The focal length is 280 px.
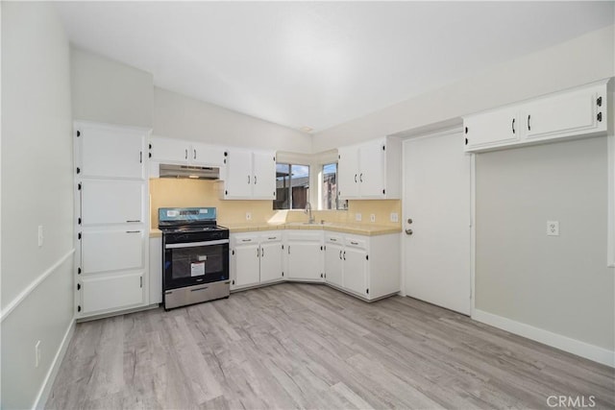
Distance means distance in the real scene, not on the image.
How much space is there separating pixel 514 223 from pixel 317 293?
2.48 metres

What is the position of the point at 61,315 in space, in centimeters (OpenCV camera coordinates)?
(-208, 94, 237)

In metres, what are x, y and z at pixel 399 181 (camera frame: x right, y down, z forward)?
(1.28, -0.32, 3.89)

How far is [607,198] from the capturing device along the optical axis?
7.23 ft

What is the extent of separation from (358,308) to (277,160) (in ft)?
9.26

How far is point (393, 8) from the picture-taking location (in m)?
2.04

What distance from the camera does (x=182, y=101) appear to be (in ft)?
12.8

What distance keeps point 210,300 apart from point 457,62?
3.82 meters

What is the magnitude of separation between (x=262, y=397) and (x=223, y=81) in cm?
327

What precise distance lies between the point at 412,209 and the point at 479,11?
2299 millimetres

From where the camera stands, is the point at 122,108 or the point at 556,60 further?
the point at 122,108

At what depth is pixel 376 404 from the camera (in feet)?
5.88

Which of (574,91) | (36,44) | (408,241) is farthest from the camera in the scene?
(408,241)

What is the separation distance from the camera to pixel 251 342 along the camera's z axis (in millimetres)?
2594

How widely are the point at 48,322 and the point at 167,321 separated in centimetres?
121

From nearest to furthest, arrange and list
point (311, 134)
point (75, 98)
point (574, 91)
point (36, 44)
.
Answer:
point (36, 44)
point (574, 91)
point (75, 98)
point (311, 134)

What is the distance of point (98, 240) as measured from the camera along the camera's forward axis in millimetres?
3049

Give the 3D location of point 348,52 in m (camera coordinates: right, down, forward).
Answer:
(0.38, -1.44, 2.63)

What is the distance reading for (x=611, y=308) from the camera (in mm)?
2197

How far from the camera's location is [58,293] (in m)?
2.27

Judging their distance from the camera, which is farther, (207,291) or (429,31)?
(207,291)

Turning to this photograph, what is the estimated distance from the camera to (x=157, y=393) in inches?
75.0
